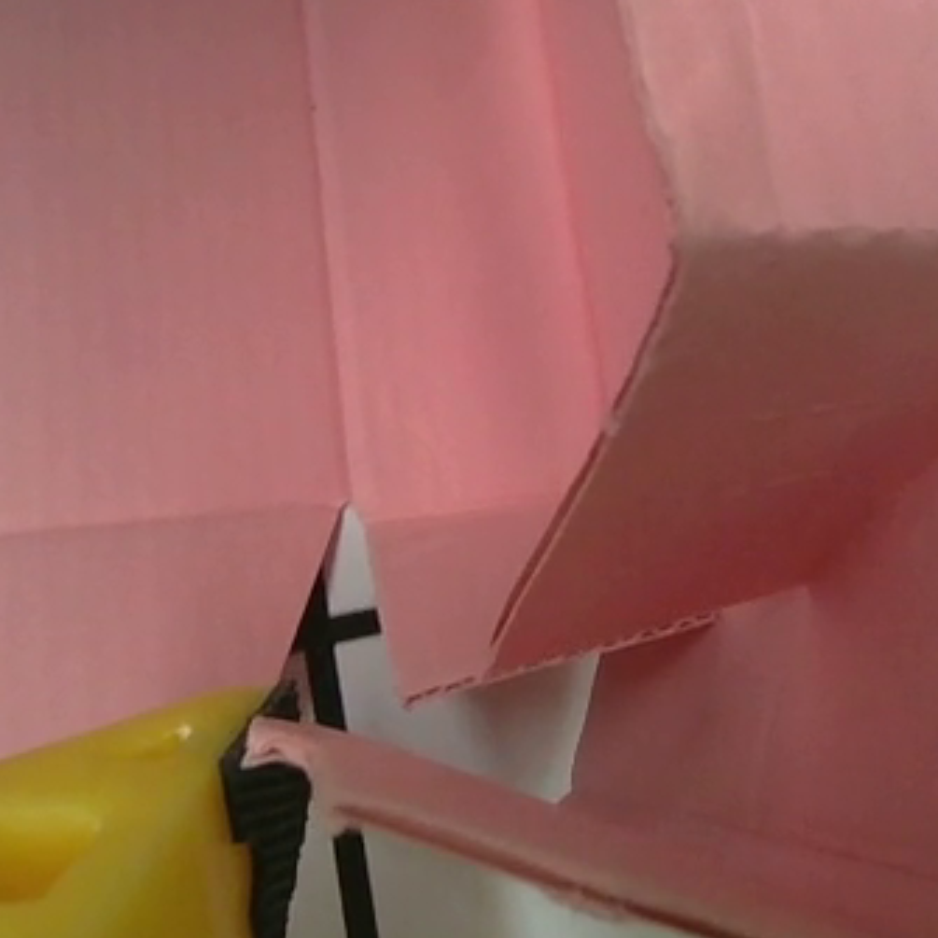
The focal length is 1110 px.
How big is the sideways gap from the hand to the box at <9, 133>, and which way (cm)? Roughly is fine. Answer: left 8 centimetres
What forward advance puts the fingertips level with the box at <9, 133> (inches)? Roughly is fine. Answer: roughly 3 inches
